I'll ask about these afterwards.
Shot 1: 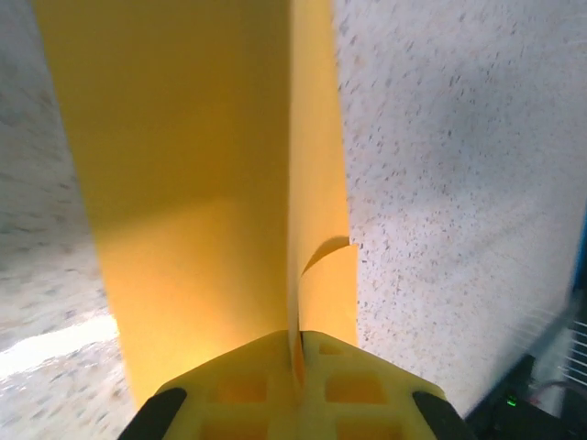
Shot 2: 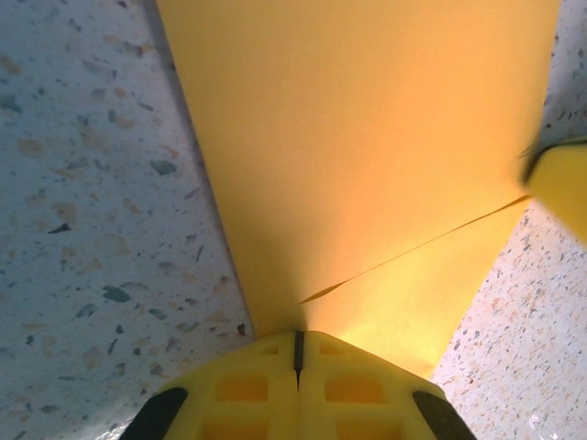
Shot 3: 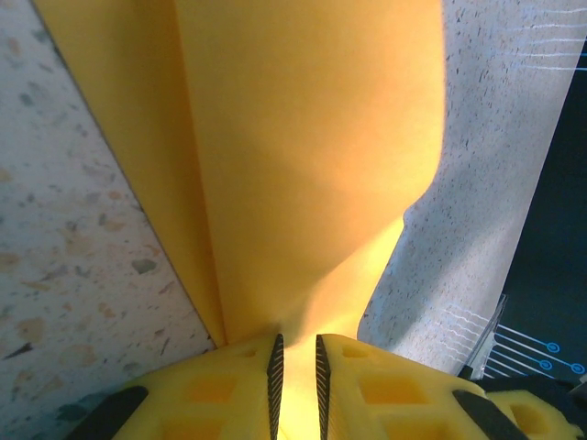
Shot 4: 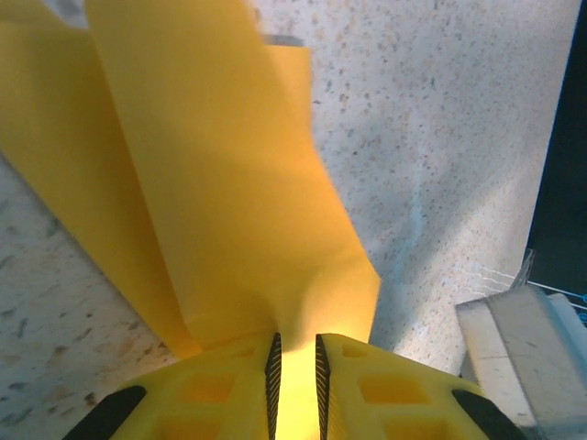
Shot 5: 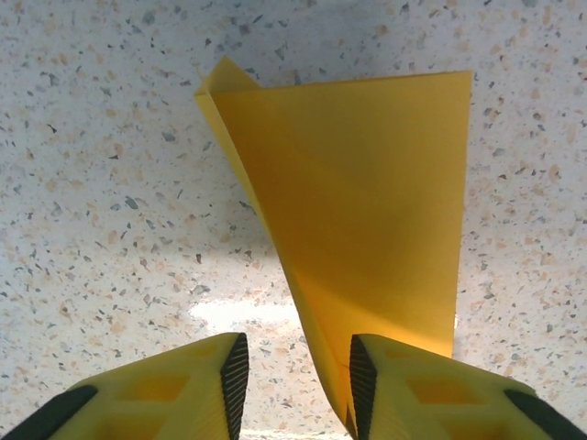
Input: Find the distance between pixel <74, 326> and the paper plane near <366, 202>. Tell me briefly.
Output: It's about 118 millimeters.
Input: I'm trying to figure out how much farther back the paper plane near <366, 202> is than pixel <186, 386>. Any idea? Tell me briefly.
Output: Roughly 52 millimeters farther from the camera.
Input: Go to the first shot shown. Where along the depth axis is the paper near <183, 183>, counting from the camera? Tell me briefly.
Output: About 126 millimeters from the camera.
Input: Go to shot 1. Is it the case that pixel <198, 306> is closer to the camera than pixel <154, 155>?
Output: No.
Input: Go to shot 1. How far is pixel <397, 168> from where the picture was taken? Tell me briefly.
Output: Somewhere near 205 millimeters.
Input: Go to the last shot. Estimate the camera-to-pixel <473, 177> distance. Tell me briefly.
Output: 115 millimeters, roughly.
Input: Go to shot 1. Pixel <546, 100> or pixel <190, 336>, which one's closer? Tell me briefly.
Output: Pixel <190, 336> is closer to the camera.
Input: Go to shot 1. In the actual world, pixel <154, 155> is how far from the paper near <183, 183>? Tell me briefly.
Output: Roughly 14 millimeters in a straight line.
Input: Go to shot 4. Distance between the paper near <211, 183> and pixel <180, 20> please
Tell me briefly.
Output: I get 35 millimeters.
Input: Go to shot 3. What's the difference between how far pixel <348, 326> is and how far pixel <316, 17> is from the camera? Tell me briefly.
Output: Roughly 48 millimeters.
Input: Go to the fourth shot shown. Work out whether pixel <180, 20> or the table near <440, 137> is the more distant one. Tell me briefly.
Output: The table near <440, 137> is farther.
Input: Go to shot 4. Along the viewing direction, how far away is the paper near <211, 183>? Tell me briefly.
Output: Close to 86 millimeters.
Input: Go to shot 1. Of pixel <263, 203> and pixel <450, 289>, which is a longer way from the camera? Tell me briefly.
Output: Farther: pixel <450, 289>
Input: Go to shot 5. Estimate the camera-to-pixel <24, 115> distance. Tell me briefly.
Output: Close to 115 millimeters.
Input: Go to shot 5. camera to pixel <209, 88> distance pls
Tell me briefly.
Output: It's about 110 millimeters away.
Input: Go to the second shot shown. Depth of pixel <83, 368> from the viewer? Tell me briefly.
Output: It's 71 millimeters away.
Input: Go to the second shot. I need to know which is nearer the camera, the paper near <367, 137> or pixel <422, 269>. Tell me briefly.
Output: The paper near <367, 137>, I think.
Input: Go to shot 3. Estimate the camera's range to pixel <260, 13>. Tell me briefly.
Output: 63 millimeters from the camera.
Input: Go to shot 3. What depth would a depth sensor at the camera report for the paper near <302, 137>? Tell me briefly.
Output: The depth is 80 millimeters.
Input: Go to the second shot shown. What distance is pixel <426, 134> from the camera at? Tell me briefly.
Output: About 86 millimeters from the camera.
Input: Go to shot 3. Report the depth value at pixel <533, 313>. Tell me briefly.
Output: Roughly 584 millimeters from the viewpoint.
